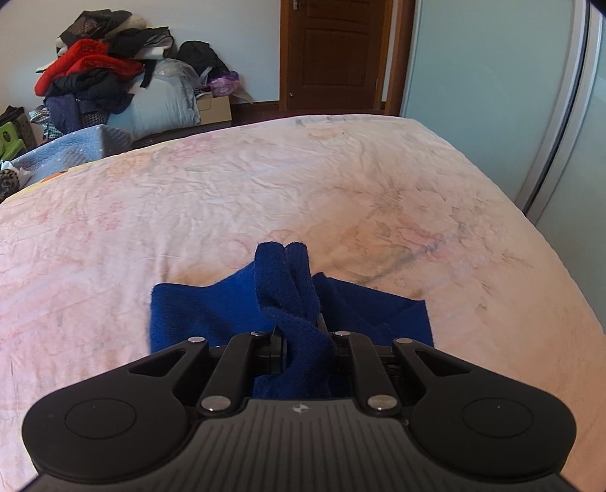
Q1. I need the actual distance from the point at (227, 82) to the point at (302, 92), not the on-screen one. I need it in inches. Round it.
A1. 26 in.

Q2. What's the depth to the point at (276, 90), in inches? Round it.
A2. 79 in.

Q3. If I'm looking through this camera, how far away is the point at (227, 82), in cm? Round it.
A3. 162 cm.

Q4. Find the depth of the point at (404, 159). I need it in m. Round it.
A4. 0.46 m.

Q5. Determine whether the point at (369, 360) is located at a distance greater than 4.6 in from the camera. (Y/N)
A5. N.

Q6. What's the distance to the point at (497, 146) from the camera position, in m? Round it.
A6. 0.69 m.

